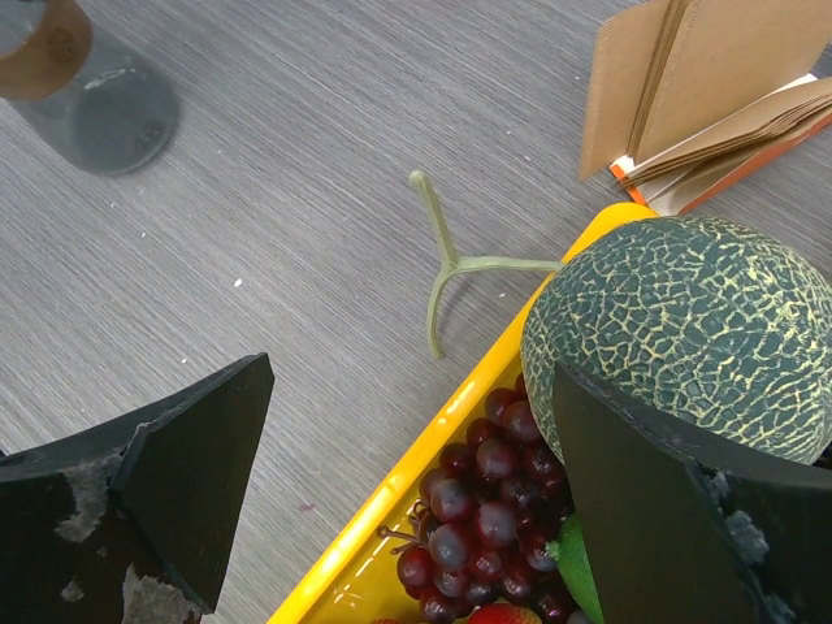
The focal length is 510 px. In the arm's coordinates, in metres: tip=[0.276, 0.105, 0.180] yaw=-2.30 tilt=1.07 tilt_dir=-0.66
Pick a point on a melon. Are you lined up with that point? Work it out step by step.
Melon: at (692, 311)
Going straight down, the gripper lands at: (444, 392)
Error right in the image ~ 0.088 m
Error up in the image ~ 0.021 m
Image right, in the arm's axes = (cos(yaw), sin(yaw)) = (cos(-2.30), sin(-2.30)) = (-0.666, -0.746)
Image up, in the arm's axes = (-sin(yaw), cos(yaw)) = (0.746, -0.666)
Move = error right * image right + error up * image up = 0.088 * (-0.666, -0.746) + 0.021 * (0.746, -0.666) = (-0.043, -0.080) m
Goal = tip + move = (0.276, 0.105) + (-0.043, -0.080) = (0.233, 0.025) m
Length of the move = sqrt((-0.043)**2 + (-0.080)**2) = 0.091 m
Lined up (within 0.02 m)? 0.091 >= 0.02, so no
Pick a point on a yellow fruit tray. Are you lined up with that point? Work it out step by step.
Yellow fruit tray: at (351, 585)
Going straight down, the gripper lands at: (444, 392)
Error right in the image ~ -0.054 m
Error up in the image ~ -0.111 m
Image right, in the arm's axes = (cos(yaw), sin(yaw)) = (cos(-2.30), sin(-2.30)) = (-0.666, -0.746)
Image up, in the arm's axes = (-sin(yaw), cos(yaw)) = (0.746, -0.666)
Move = error right * image right + error up * image up = -0.054 * (-0.666, -0.746) + (-0.111) * (0.746, -0.666) = (-0.047, 0.114) m
Goal = tip + move = (0.276, 0.105) + (-0.047, 0.114) = (0.229, 0.219) m
Length of the move = sqrt((-0.047)**2 + 0.114**2) = 0.123 m
Lined up (within 0.02 m)? 0.123 >= 0.02, so no
